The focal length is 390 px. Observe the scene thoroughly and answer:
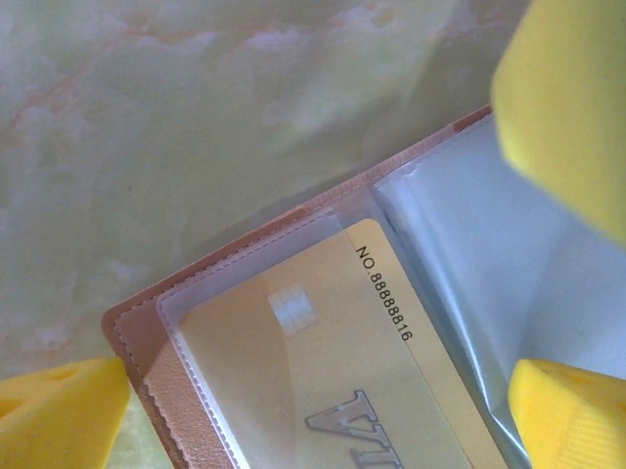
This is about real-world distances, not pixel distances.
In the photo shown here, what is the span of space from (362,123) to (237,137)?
0.03 m

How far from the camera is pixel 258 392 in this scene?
0.10m

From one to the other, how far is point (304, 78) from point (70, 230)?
7.4cm

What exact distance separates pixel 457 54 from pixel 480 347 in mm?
80

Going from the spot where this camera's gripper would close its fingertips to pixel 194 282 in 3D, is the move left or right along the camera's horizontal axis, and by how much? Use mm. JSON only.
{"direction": "left", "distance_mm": 31}

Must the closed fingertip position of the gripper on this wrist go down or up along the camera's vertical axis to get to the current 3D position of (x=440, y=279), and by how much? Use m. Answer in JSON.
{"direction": "up", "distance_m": 0.018}

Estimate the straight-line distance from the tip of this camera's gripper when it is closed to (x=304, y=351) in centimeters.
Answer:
0.3

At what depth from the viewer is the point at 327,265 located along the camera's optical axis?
97mm

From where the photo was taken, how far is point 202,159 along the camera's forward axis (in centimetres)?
10.2

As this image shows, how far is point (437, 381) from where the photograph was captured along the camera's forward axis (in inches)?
3.68

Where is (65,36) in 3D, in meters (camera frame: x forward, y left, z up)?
(0.103, 0.067, 0.054)

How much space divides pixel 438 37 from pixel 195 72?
0.07 metres

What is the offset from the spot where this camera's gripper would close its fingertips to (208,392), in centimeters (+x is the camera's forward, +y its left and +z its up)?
(0.0, 2.7, -1.0)

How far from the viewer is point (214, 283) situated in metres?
0.10

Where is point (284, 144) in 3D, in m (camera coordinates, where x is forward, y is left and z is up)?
(0.103, 0.008, 0.024)

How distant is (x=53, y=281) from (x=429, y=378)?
0.324 ft

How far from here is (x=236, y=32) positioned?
4.14 inches

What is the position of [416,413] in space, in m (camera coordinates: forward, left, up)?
(0.094, -0.025, -0.044)

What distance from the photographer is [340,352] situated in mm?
95

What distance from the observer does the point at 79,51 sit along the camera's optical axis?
0.10m

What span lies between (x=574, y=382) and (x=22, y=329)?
0.422ft

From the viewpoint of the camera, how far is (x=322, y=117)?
0.10 meters
